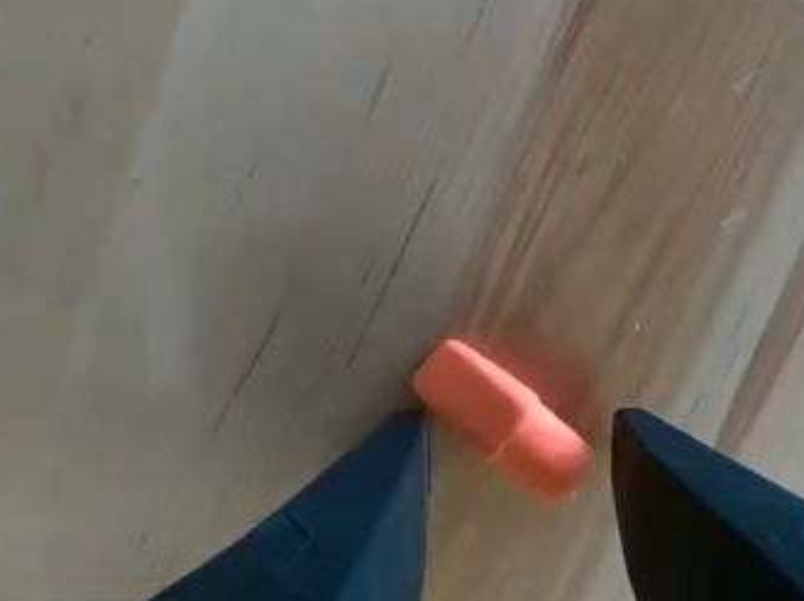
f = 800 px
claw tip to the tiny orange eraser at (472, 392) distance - 0.5 in
